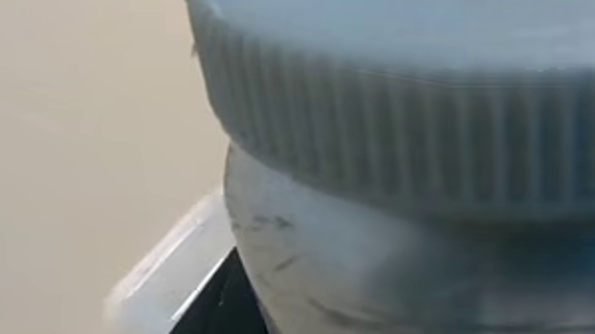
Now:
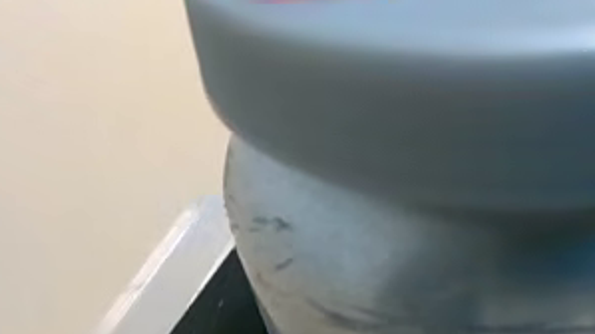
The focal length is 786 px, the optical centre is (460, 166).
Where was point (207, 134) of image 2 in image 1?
hidden
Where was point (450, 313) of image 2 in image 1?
moved
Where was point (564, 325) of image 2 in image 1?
moved
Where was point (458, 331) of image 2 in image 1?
moved
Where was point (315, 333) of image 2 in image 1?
on the gripper
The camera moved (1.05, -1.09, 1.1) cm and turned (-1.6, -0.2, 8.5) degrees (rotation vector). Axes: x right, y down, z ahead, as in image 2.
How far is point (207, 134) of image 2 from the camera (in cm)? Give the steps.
Match in image 1: hidden, so can't triangulate
Depth ≈ 33.7 cm
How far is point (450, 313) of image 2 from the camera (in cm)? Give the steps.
Match in image 1: it moved, so can't triangulate
Depth ≈ 6.4 cm
